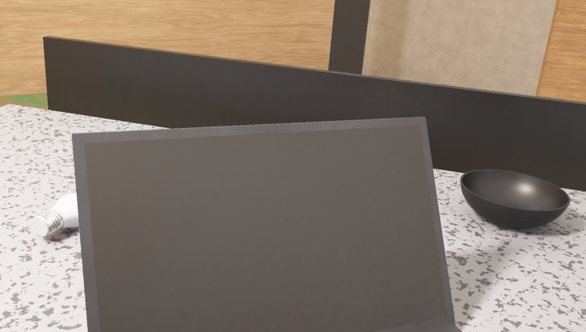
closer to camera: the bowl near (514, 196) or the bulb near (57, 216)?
That's the bulb.

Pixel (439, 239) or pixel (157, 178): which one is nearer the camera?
Pixel (157, 178) is the nearer one.

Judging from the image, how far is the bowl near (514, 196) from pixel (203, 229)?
58.0 cm

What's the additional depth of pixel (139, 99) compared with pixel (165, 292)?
Approximately 81.2 cm.

